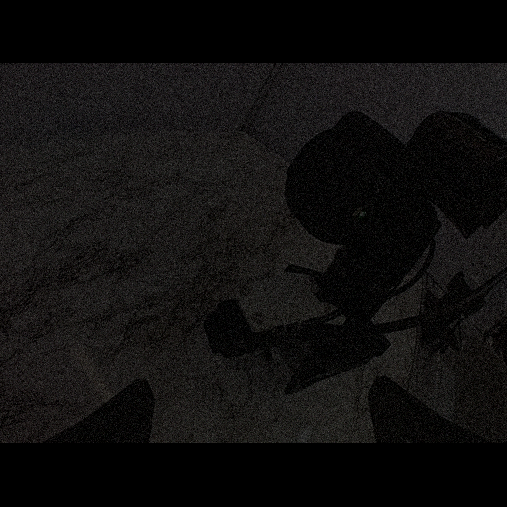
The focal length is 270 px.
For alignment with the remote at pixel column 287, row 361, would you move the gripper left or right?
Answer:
Right
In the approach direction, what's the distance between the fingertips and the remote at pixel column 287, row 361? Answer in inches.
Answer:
4.3 inches
